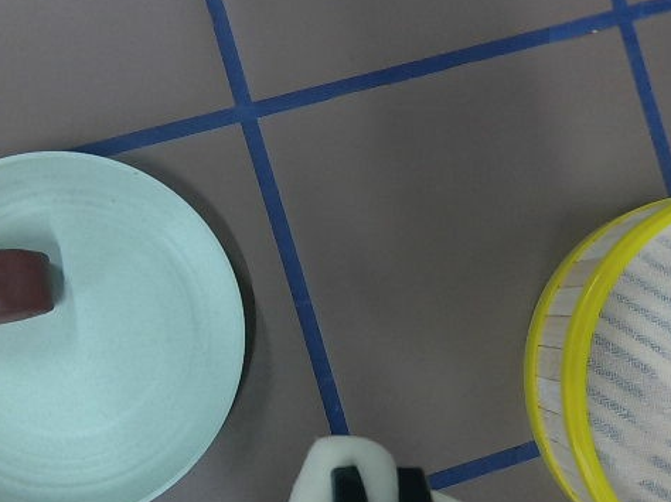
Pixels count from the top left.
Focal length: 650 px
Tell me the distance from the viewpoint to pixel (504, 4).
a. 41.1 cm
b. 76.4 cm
a
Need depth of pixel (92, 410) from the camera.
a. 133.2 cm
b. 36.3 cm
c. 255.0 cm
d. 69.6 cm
b
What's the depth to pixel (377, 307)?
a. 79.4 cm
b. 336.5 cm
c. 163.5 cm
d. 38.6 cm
d
